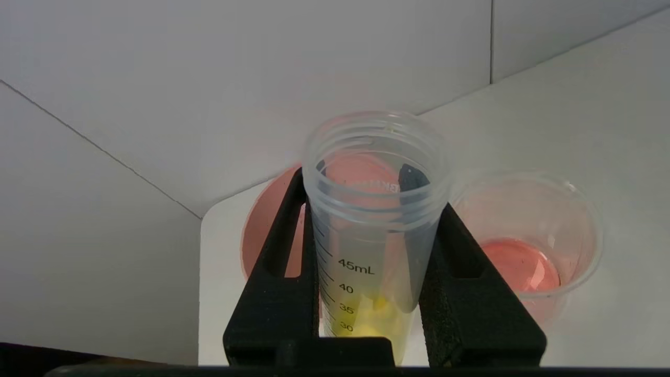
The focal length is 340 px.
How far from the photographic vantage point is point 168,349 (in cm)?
76.6

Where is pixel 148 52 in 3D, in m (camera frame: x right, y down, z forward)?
(-0.149, -0.109, 0.273)

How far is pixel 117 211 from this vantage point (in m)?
0.400

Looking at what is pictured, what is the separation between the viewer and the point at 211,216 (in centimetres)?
43.2

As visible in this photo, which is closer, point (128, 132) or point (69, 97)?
point (69, 97)

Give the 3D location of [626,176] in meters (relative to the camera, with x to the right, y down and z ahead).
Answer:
(0.251, -0.008, 0.284)

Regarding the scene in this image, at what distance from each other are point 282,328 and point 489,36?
1.185 ft

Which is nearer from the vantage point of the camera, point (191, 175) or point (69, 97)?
point (69, 97)

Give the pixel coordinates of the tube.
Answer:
[374, 224]

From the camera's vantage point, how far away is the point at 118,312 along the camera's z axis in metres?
0.585

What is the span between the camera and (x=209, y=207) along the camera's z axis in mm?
439

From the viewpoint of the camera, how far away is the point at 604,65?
344 mm

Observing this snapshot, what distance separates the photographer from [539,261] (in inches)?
10.80

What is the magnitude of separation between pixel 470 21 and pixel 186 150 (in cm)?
31.2

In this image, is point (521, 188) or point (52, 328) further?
point (52, 328)

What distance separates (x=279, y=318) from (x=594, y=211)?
12.18 inches

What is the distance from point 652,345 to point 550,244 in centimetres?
8.5

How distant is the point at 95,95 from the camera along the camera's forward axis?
290mm
